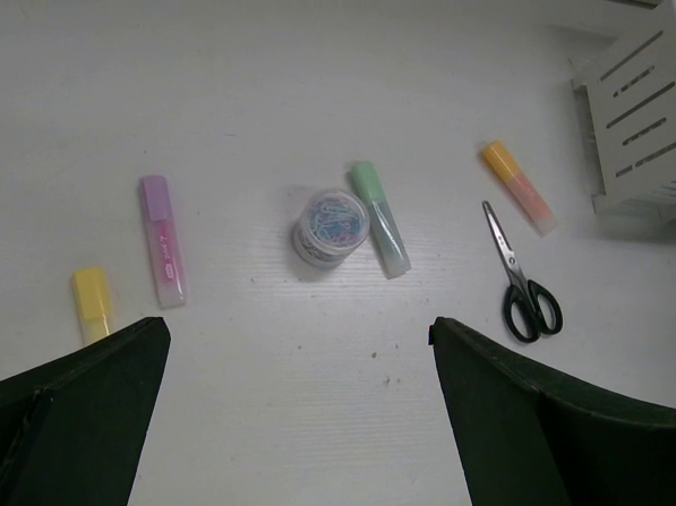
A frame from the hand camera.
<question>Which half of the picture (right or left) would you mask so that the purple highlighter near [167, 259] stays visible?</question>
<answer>right</answer>
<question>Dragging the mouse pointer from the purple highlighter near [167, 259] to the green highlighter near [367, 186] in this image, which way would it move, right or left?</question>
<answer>right</answer>
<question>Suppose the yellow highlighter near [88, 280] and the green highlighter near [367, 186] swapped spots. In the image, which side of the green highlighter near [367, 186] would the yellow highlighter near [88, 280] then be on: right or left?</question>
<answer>right</answer>
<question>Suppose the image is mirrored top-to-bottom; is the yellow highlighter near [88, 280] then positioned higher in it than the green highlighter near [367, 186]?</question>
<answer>yes</answer>
